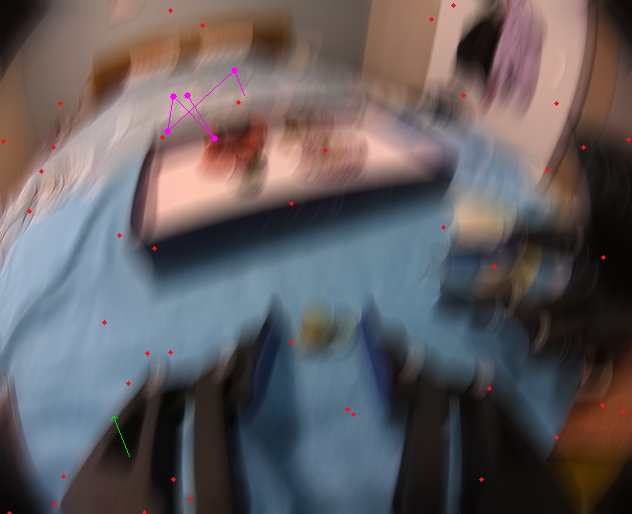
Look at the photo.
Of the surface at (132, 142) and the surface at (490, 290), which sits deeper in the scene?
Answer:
the surface at (132, 142)
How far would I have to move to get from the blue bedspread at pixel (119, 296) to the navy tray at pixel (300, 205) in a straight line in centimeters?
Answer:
14.4 centimetres
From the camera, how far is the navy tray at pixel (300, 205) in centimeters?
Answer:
16.4 centimetres
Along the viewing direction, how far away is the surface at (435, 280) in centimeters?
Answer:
15.6 centimetres
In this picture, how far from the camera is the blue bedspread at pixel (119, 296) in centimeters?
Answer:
12.1 centimetres
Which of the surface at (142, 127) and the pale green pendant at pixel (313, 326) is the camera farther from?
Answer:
the surface at (142, 127)
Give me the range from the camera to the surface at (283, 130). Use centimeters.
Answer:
26.9 centimetres
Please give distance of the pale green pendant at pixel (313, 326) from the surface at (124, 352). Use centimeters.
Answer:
11.5 centimetres
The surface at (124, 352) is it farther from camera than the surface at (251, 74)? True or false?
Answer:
false
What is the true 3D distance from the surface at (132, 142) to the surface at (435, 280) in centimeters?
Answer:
59.5 centimetres
